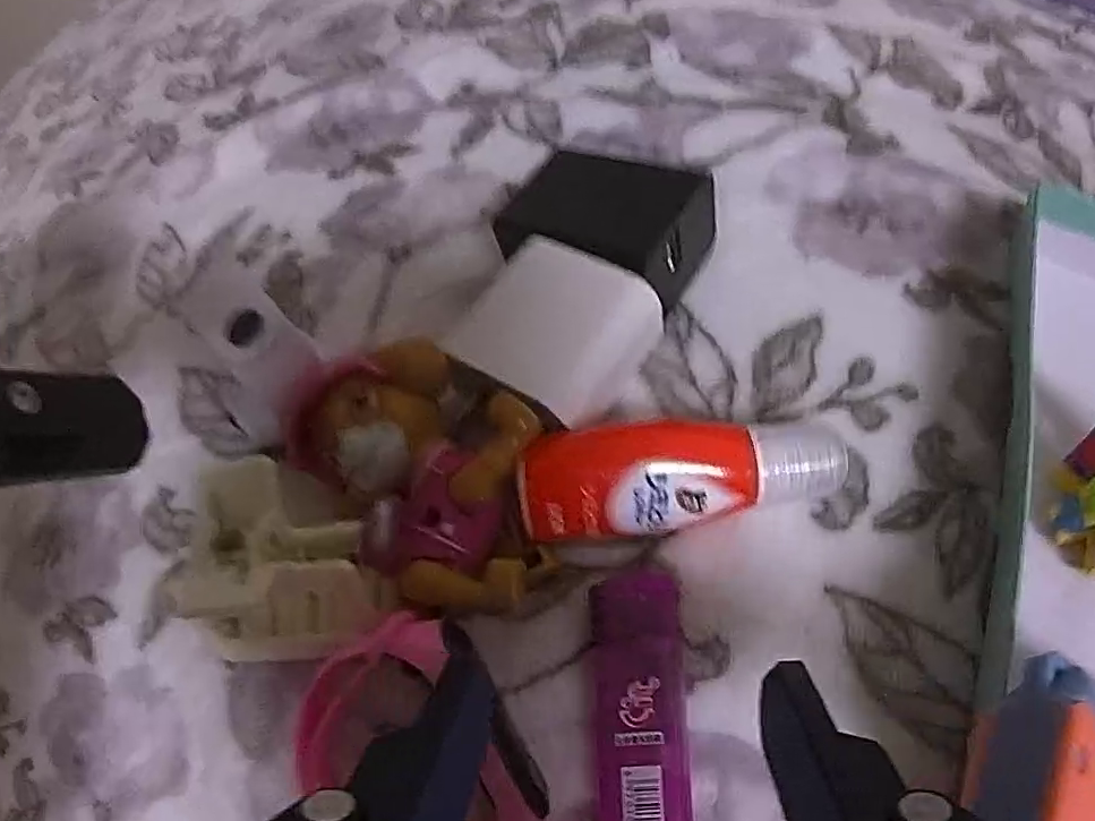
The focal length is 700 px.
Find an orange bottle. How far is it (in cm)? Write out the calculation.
Pixel: (664, 493)
Edges: (519, 495), (854, 453)
Span in pixels = sqrt((854 - 519)**2 + (495 - 453)**2) = 338 px
Actual span ~ 7.7 cm
Depth = focal length * actual span / span in pixels = 700 * 7.7 / 338 = 15.9 cm
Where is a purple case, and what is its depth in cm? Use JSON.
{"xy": [643, 759], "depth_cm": 13.6}
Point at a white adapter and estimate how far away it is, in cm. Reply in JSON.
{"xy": [573, 311], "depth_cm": 16.4}
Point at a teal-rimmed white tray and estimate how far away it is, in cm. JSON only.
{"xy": [1026, 420], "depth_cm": 14.0}
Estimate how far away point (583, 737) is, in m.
0.149
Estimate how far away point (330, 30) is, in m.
0.292
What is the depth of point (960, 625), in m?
0.151
